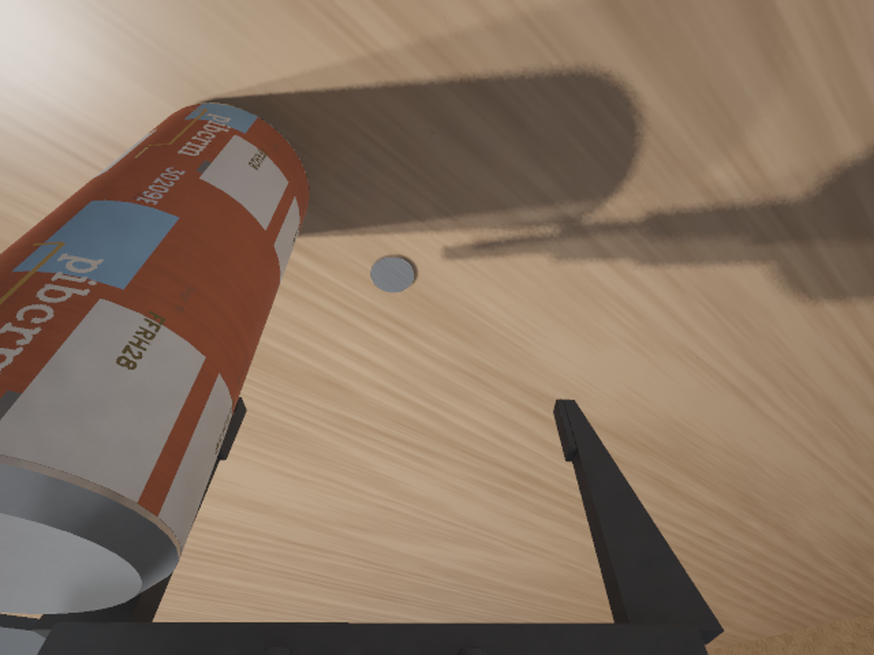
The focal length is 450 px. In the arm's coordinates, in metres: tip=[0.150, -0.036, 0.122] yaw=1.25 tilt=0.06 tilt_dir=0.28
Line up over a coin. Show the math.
Coin: pixel (392, 273)
Going straight down, the gripper lands at: (404, 257)
Gap right in the picture ≈ -0.005 m
Gap up in the picture ≈ -0.007 m
Picture right, in the arm's axes = (cos(yaw), sin(yaw)) = (cos(1.25), sin(1.25)) = (0.315, 0.949)
Picture up, in the arm's axes = (-sin(yaw), cos(yaw)) = (-0.949, 0.315)
Move = gap right × picture right + gap up × picture up = -0.005 × (0.315, 0.949) + (-0.007) × (-0.949, 0.315) = (0.005, -0.007) m
Target = tip + move = (0.150, -0.036) + (0.005, -0.007) = (0.155, -0.043) m
Length of the move = √(0.005² + (-0.007)²) = 0.009 m
Lined up already (within 0.02 m)? 0.009 < 0.02, so yes
